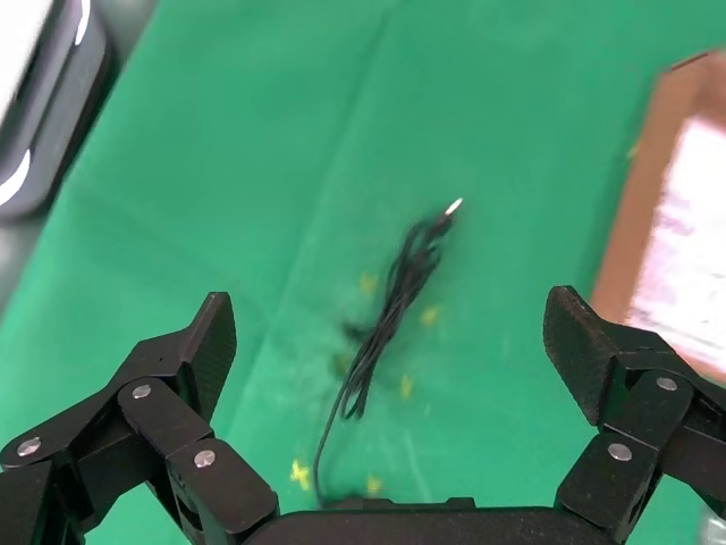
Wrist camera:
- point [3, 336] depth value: 30.2 cm.
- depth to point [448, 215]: 38.5 cm.
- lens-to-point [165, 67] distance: 32.9 cm.
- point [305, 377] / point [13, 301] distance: 19.3 cm.
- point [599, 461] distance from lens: 7.9 cm.
